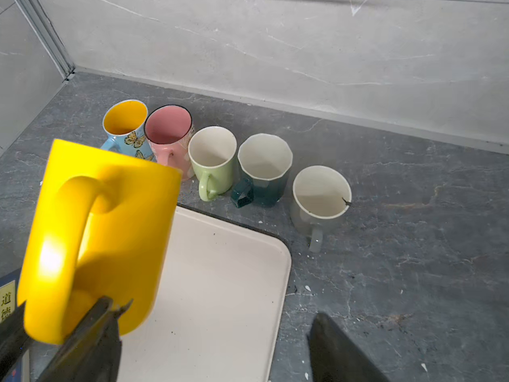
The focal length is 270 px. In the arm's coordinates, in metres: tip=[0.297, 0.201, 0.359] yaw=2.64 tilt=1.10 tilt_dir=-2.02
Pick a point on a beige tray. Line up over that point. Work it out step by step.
Beige tray: at (223, 304)
Spot straight below the gripper: (242, 368)
Error right in the image ≈ -0.027 m
Error up in the image ≈ 0.075 m
Image right, in the arm's axes = (cos(yaw), sin(yaw)) = (cos(2.64), sin(2.64)) = (-0.877, 0.481)
Image up, in the arm's axes = (-sin(yaw), cos(yaw)) = (-0.481, -0.877)
Move = error right × image right + error up × image up = -0.027 × (-0.877, 0.481) + 0.075 × (-0.481, -0.877) = (-0.012, -0.079) m
Goal = tip + move = (0.297, 0.201) + (-0.012, -0.079) = (0.285, 0.122) m
Length of the move = √((-0.012)² + (-0.079)²) = 0.080 m
Lined up before moving (within 0.02 m)? 0.080 ≥ 0.02, so no
